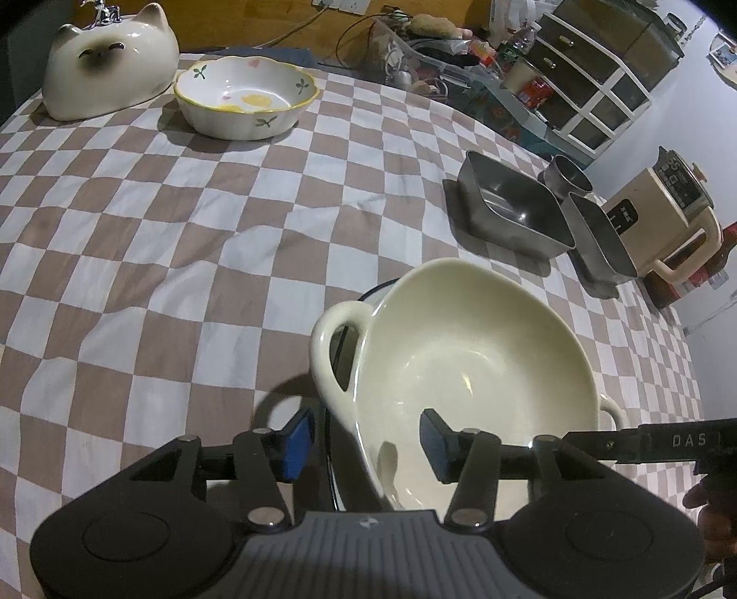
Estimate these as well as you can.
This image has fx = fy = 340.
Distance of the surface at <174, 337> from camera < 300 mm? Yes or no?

yes

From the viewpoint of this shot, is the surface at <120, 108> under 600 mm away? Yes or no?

yes

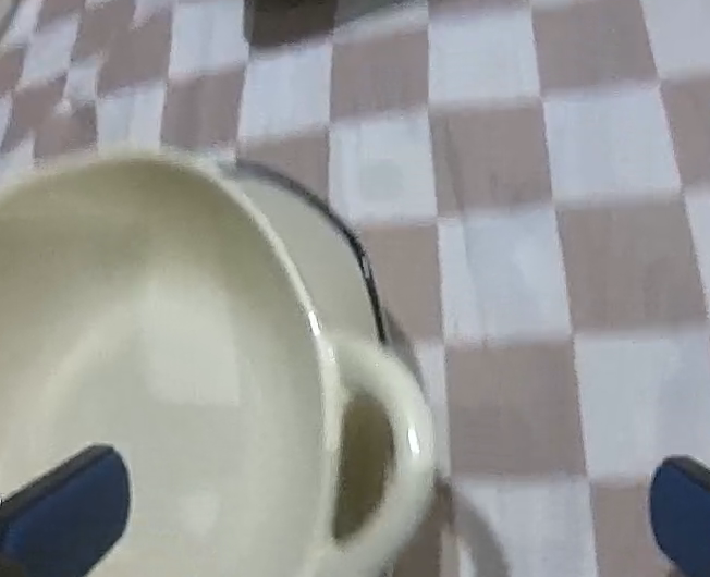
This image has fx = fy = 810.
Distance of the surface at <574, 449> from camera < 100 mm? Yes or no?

no

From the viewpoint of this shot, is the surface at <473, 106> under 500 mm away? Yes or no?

yes

